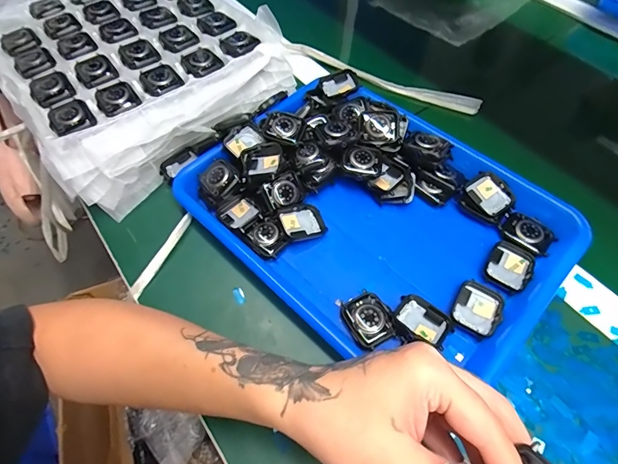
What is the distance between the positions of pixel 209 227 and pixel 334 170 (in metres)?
0.14

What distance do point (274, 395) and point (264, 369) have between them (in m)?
0.02

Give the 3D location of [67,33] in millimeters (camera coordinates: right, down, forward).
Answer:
(-281, -231, 441)

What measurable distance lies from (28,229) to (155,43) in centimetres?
107.6

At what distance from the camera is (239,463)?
274mm

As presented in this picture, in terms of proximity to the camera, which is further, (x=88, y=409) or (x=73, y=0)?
(x=88, y=409)

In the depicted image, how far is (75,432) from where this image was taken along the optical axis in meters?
0.84

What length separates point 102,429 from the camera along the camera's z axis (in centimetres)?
88.3

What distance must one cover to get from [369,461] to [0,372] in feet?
0.78

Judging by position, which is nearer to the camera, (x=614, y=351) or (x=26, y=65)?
(x=614, y=351)

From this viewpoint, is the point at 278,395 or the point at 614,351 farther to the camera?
the point at 614,351

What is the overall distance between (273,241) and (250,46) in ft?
0.73

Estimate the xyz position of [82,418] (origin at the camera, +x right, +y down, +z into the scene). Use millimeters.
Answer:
(-514, 422, 859)

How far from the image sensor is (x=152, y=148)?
1.277 ft

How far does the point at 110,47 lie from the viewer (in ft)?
1.42

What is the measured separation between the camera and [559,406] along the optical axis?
28.9cm

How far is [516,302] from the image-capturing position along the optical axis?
322 mm

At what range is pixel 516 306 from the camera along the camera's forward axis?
317 millimetres

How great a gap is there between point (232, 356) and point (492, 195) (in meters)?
0.29

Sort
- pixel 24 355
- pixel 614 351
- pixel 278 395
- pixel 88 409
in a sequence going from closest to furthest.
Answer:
1. pixel 278 395
2. pixel 24 355
3. pixel 614 351
4. pixel 88 409

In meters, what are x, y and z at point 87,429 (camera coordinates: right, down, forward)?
(-0.502, 0.448, 0.861)

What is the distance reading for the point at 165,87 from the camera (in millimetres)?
395

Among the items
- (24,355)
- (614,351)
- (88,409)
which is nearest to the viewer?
(24,355)
